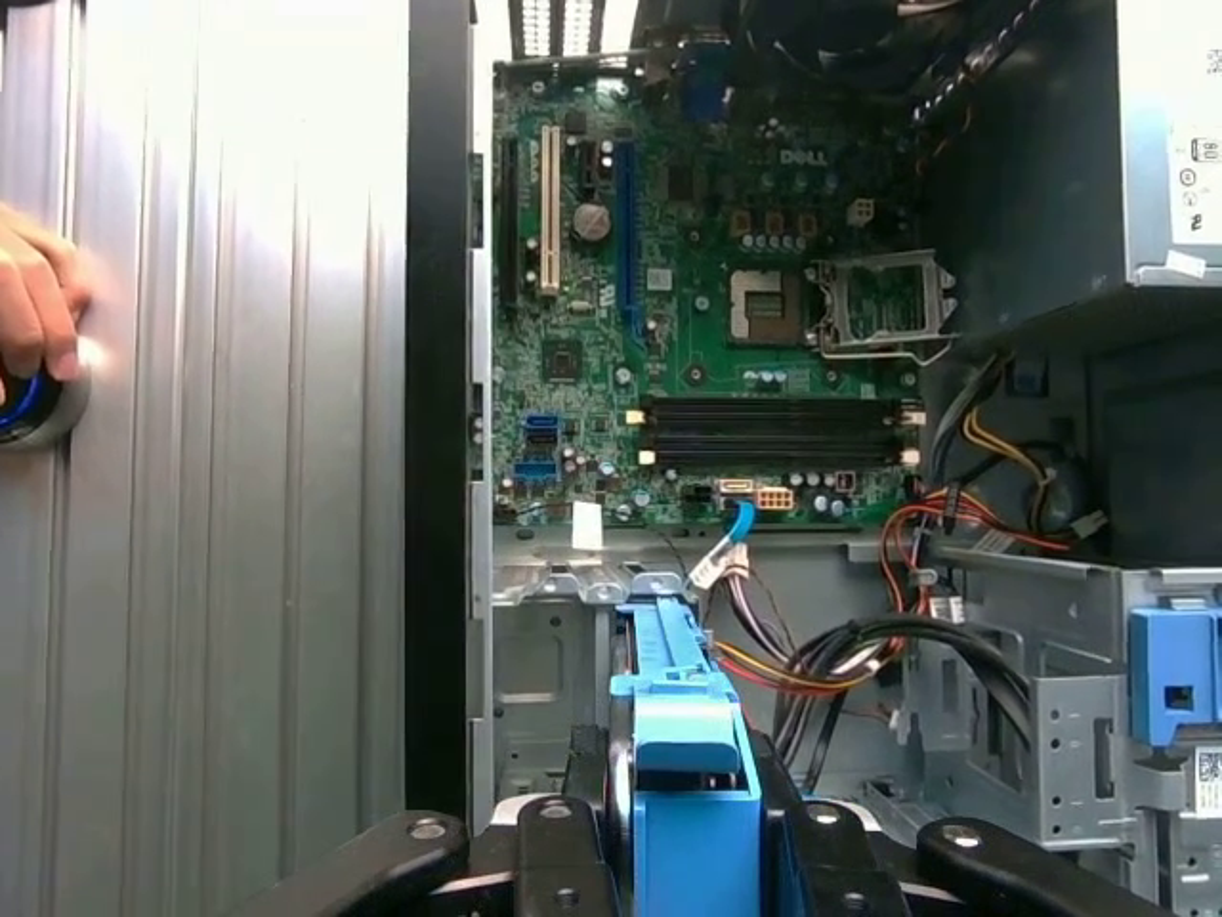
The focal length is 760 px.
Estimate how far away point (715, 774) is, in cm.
12.4
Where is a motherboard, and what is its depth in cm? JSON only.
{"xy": [718, 304], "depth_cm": 40.9}
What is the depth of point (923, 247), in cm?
41.4
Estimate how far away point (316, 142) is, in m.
0.410
